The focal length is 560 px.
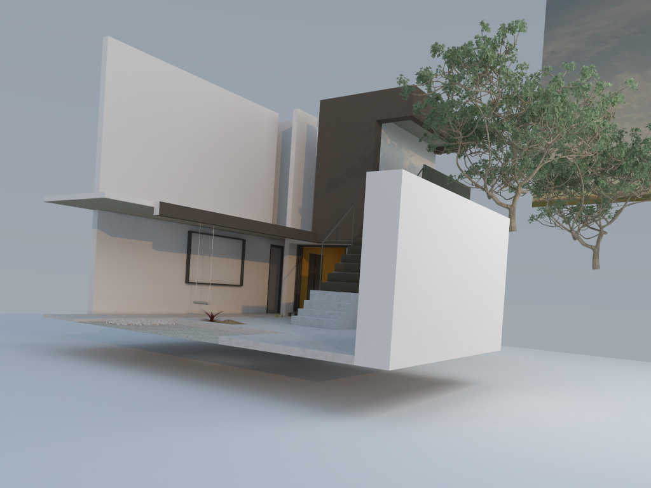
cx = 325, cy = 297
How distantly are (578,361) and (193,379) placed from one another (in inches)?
428

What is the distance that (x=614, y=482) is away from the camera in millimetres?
4985

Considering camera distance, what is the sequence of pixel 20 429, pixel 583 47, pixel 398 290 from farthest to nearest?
pixel 583 47 > pixel 398 290 > pixel 20 429

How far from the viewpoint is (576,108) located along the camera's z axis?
33.1 feet

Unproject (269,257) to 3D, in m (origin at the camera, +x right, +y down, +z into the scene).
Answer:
(-1.63, -1.14, 16.30)

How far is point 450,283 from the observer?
7.94 m

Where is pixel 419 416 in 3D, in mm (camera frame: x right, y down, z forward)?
(1203, 1523, 7151)

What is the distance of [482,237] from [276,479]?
576cm

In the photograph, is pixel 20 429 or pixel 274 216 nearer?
pixel 20 429

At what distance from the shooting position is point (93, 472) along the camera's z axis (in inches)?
174

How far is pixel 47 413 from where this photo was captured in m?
6.13

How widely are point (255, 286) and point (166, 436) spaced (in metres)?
10.5

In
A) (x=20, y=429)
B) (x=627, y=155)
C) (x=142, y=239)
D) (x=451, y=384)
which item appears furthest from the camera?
(x=627, y=155)

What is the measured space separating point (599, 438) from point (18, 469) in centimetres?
605

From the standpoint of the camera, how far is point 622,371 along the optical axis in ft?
44.3

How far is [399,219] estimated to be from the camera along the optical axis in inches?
258

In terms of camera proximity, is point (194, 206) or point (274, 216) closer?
point (194, 206)

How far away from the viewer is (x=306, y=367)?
10800mm

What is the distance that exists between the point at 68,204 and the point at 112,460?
795 cm

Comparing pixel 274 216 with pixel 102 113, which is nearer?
pixel 102 113

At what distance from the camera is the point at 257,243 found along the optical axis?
52.0 feet

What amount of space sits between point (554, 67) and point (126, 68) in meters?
18.3

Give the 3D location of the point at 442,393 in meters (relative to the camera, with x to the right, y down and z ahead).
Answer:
(1.86, 1.53, 8.91)
